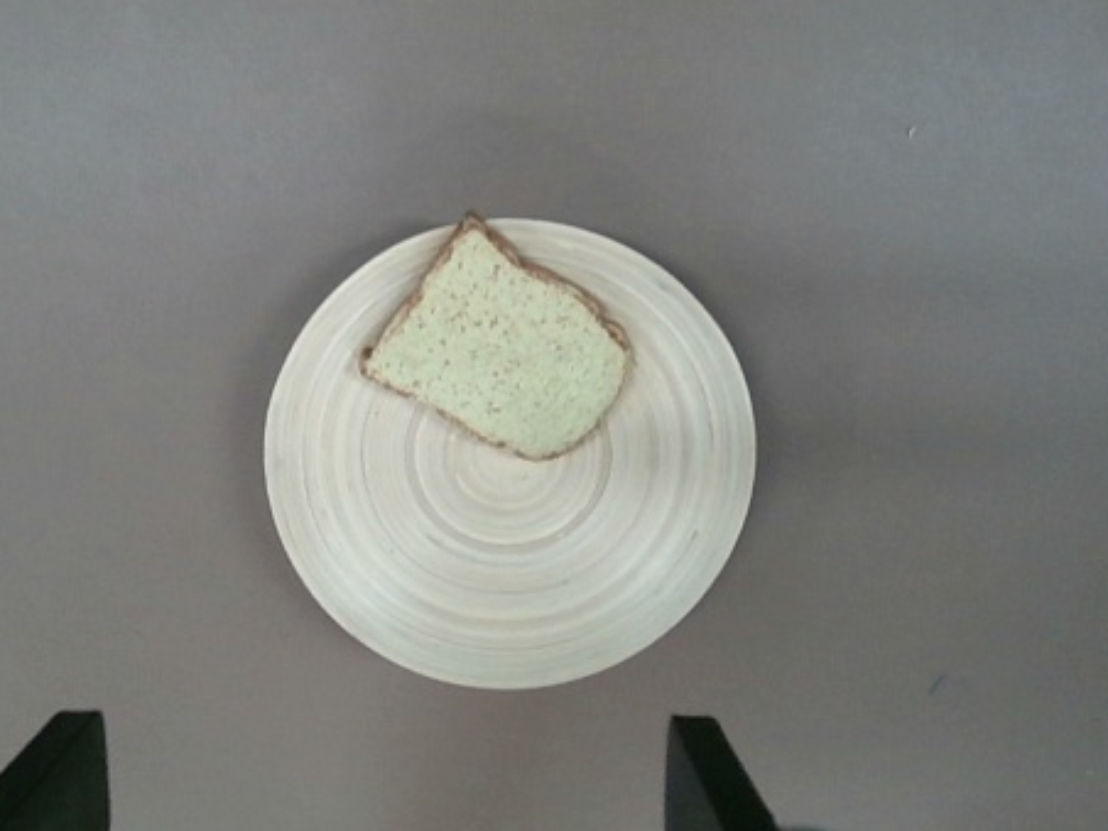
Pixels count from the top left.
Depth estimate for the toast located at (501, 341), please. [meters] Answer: 0.564 meters
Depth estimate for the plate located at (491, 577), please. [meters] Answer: 0.629 meters
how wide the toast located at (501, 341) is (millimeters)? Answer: 141 millimeters
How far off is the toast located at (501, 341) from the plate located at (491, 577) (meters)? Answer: 0.164 meters
